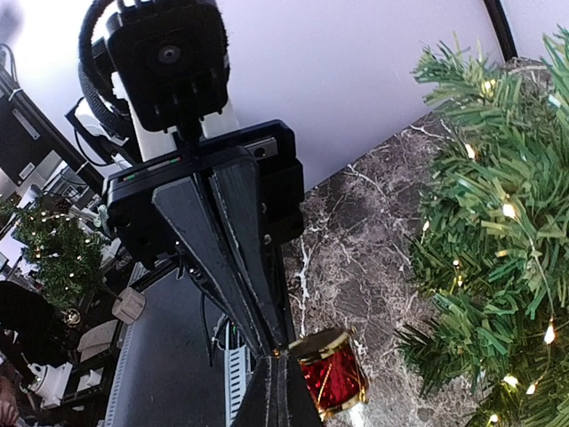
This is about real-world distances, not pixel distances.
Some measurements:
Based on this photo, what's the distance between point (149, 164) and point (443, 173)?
approx 146 mm
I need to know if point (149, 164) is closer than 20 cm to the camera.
Yes.
